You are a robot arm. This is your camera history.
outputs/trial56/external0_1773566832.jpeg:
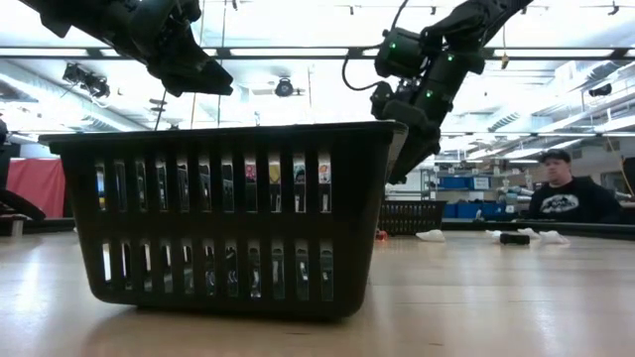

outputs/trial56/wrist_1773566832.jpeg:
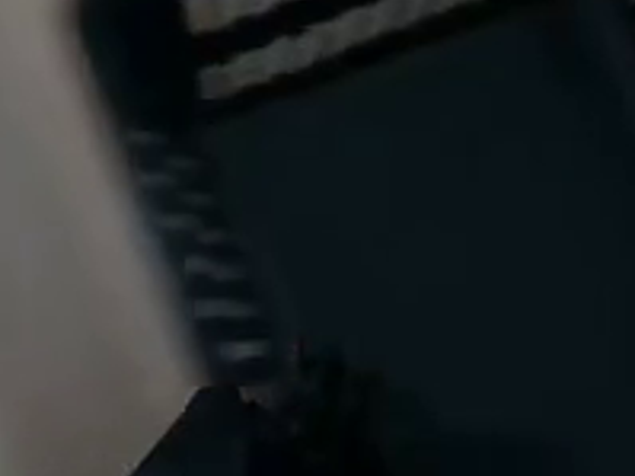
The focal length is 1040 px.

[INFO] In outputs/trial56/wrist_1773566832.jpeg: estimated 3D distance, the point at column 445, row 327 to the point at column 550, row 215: 3 cm
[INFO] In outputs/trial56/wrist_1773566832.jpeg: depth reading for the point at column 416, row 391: 19 cm
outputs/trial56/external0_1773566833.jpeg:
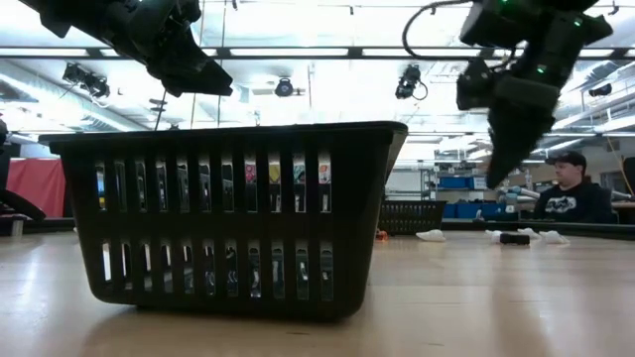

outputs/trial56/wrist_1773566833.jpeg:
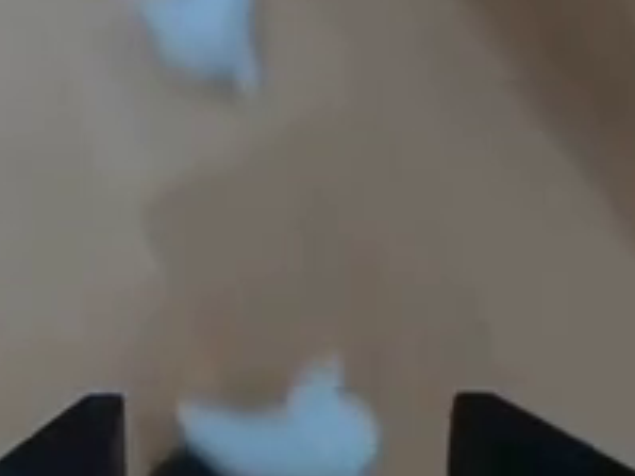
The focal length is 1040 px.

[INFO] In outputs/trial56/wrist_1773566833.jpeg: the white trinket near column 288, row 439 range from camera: 17 cm
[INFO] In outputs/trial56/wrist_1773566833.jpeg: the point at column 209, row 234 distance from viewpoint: 17 cm
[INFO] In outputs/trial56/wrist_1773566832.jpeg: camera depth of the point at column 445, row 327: 19 cm
